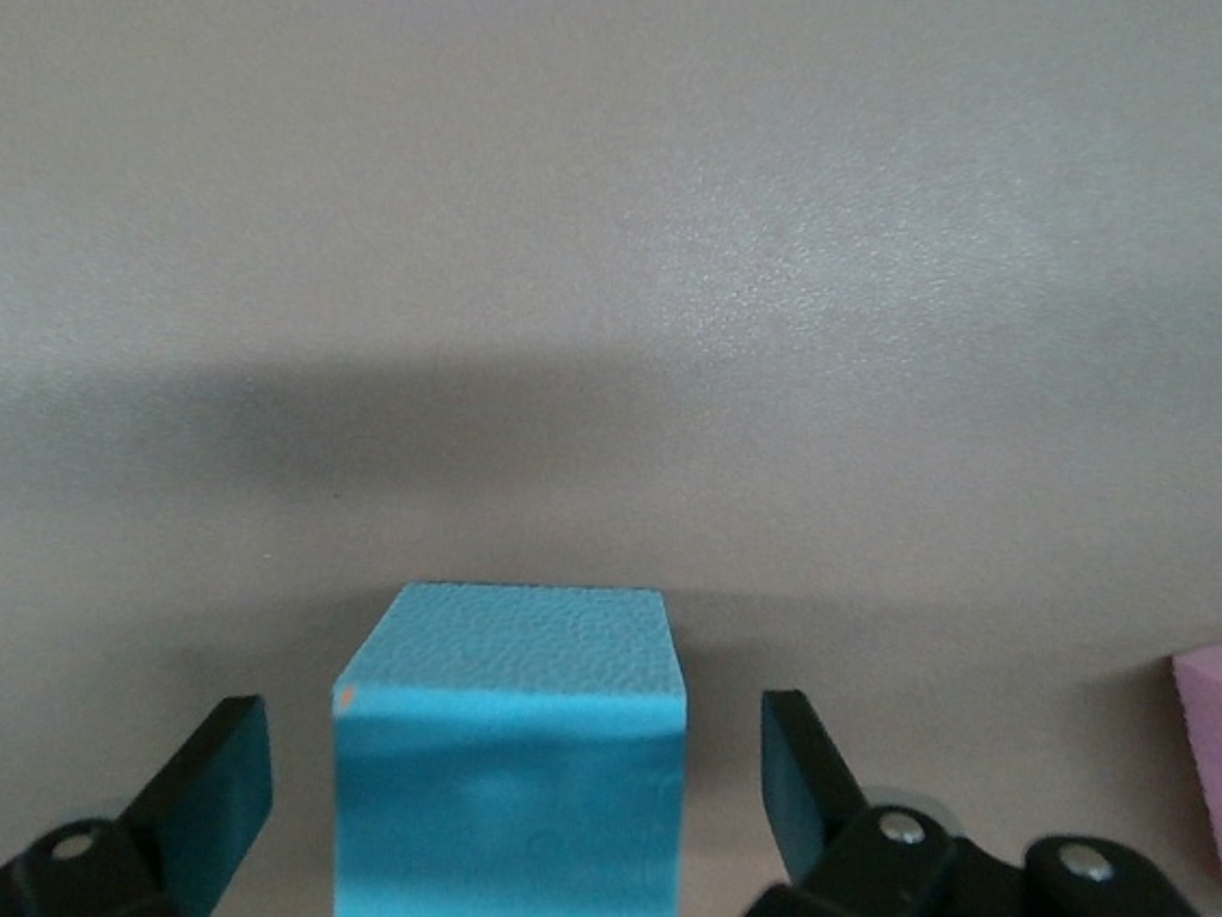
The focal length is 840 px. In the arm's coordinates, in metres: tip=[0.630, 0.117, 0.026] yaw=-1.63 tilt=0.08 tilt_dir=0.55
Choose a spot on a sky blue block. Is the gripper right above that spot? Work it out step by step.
Sky blue block: pixel (510, 744)
Where the gripper would land: (517, 705)
Gap right in the image ≈ 0.002 m
Gap up in the image ≈ 0.005 m (measured parallel to the ground, though from here the point appears below the landing spot)
Image right, in the arm's axes = (cos(yaw), sin(yaw)) = (cos(-1.63), sin(-1.63)) = (-0.059, -0.998)
Image up, in the arm's axes = (-sin(yaw), cos(yaw)) = (0.998, -0.059)
Move = gap right · image right + gap up · image up = 0.002 · (-0.059, -0.998) + 0.005 · (0.998, -0.059) = (0.005, -0.002) m
New position = tip + move = (0.630, 0.117) + (0.005, -0.002) = (0.635, 0.115) m
Distance to move = √(0.005² + (-0.002)²) = 0.005 m
Lined up (within 0.02 m)? 0.005 < 0.02, so yes
